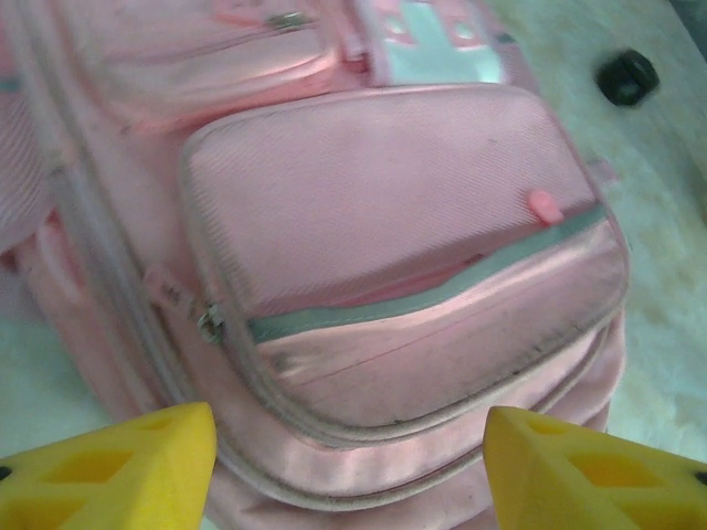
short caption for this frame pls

Worn pink backpack between yellow gripper fingers

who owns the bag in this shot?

Can't tell who owns it from the photo.

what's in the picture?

A scuffed pink backpack with grey trim lies on a pale mottled surface, with a small black object near the top right and two yellow gripper fingers at the bottom.

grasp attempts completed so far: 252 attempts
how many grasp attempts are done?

252 attempts

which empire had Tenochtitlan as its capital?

The Aztec Empire

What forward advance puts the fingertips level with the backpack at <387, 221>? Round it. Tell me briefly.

Still 4 inches.

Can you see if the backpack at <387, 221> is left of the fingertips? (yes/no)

No.

